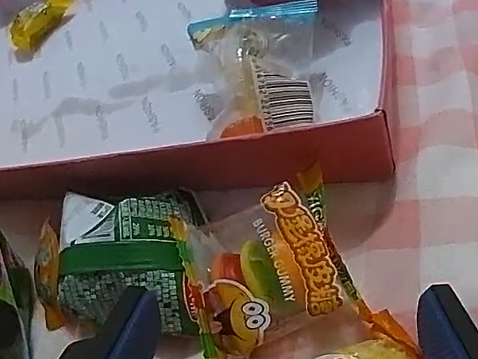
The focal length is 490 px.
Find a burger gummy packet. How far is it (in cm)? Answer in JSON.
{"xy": [265, 269], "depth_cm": 13.0}
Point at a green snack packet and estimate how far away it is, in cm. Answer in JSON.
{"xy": [120, 244], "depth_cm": 13.7}
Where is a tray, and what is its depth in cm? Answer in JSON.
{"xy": [106, 111], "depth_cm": 21.5}
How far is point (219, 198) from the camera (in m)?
0.17
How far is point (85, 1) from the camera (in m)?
0.29
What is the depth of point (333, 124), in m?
0.14
